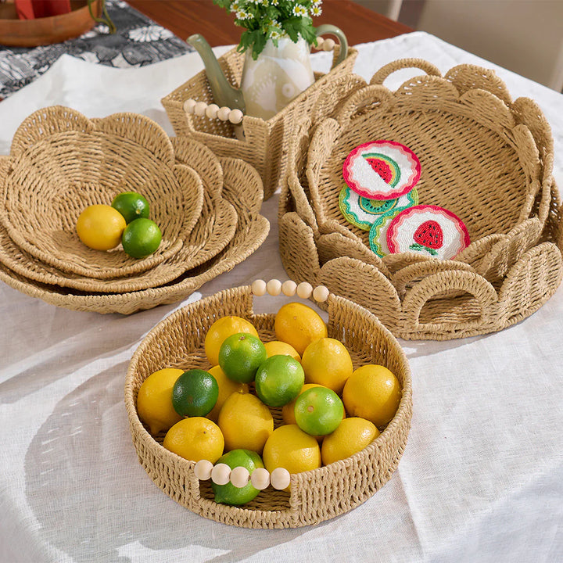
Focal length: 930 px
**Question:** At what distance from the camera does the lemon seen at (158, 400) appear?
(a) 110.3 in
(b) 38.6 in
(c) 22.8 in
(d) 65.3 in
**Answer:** b

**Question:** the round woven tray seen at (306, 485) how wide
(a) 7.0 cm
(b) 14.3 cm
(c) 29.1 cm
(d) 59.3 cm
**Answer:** c

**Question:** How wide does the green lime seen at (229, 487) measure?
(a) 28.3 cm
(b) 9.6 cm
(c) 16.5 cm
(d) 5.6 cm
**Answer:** d

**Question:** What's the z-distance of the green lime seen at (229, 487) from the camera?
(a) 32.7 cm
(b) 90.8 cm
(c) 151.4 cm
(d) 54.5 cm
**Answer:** b

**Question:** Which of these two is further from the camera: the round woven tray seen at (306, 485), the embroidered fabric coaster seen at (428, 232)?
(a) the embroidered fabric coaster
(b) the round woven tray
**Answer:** a

